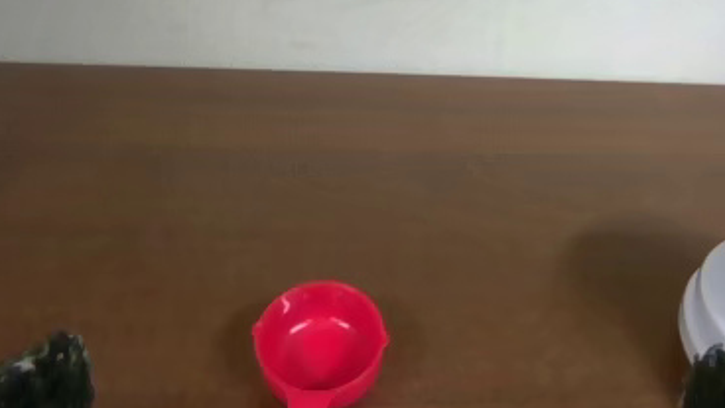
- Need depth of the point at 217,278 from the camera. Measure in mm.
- It's 369 millimeters away.
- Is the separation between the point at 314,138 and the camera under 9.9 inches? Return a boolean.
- False
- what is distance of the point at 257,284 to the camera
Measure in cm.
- Roughly 36.6 centimeters from the viewpoint.
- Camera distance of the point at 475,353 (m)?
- 0.325 meters or so.
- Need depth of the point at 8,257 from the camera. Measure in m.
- Roughly 0.381 meters.
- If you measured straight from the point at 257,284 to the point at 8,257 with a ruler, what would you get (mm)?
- I'd say 146 millimeters.
